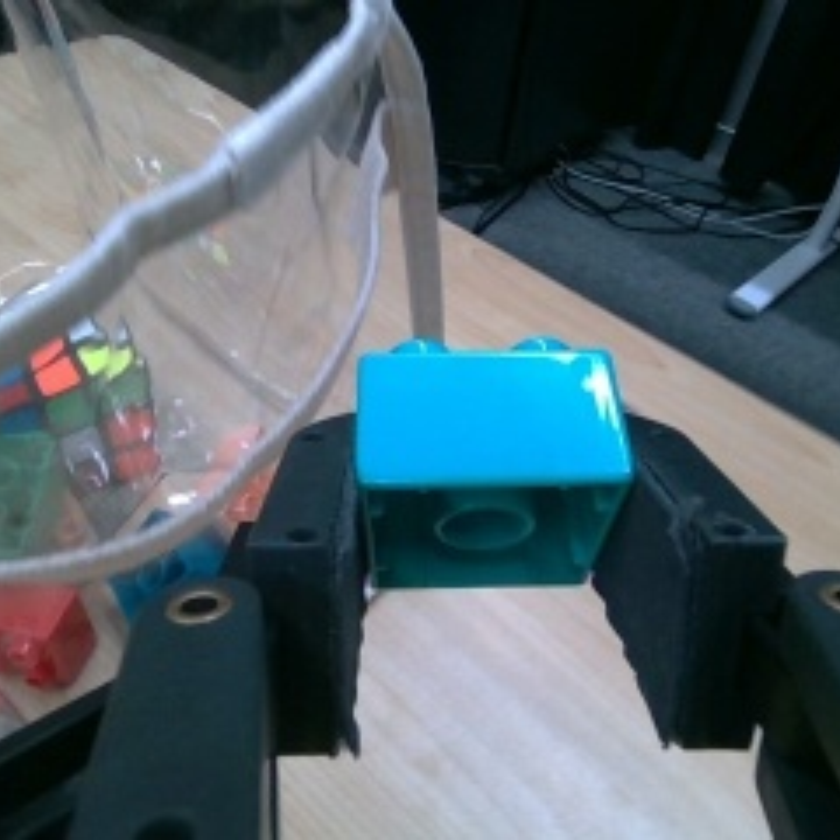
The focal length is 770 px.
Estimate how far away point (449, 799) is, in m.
0.242
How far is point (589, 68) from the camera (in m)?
1.744
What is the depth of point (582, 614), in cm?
29.5
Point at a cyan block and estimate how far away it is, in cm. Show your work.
Pixel: (495, 446)
Edges: (358, 463), (631, 463)
Span in the image = 631 − 358 = 273 px
True span ≈ 2.8 cm
Distance from the camera = focal length × true span ÷ span in the image = 770 × 2.8 ÷ 273 = 7.9 cm
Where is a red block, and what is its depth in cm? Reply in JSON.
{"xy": [26, 621], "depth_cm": 23.4}
